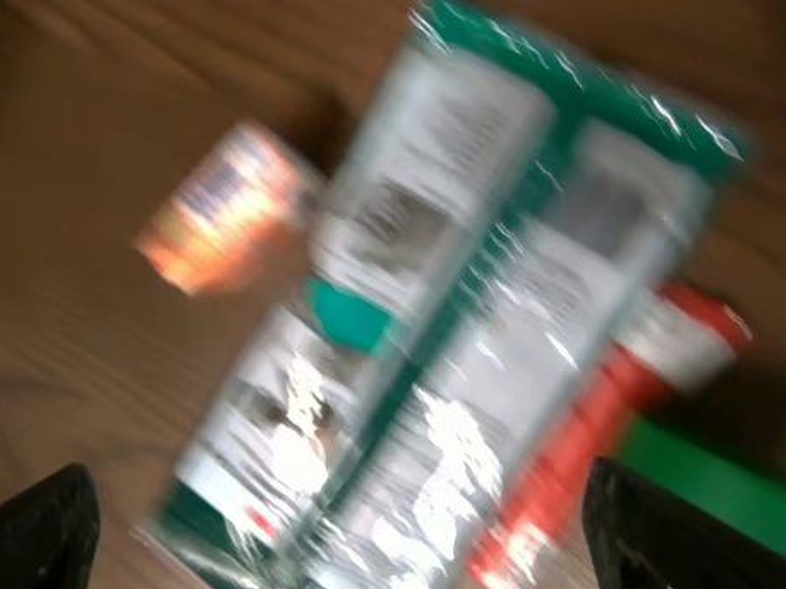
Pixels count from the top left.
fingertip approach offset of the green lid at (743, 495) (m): 0.064
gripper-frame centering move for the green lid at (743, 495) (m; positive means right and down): [0.131, 0.056]
